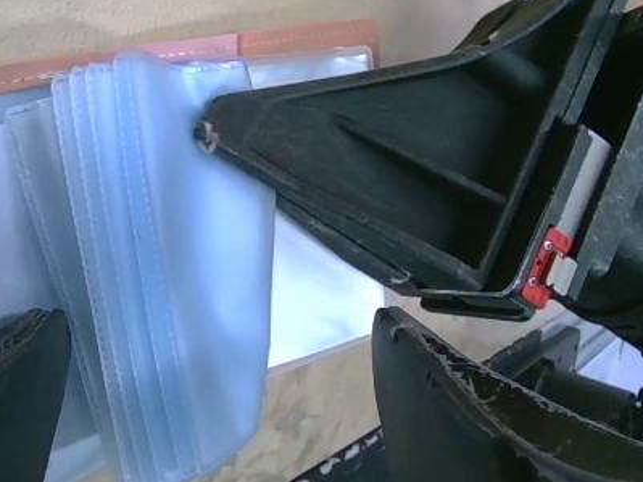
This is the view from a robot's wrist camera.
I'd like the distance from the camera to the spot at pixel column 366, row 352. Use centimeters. About 30.7 centimeters.
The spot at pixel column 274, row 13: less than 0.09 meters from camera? Nope.
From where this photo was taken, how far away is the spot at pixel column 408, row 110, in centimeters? About 18.7 centimeters.
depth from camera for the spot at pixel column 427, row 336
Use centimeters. About 12.7 centimeters.
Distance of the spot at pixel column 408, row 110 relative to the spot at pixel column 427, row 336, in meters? About 0.079 meters.
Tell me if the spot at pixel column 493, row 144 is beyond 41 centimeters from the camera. Nope.
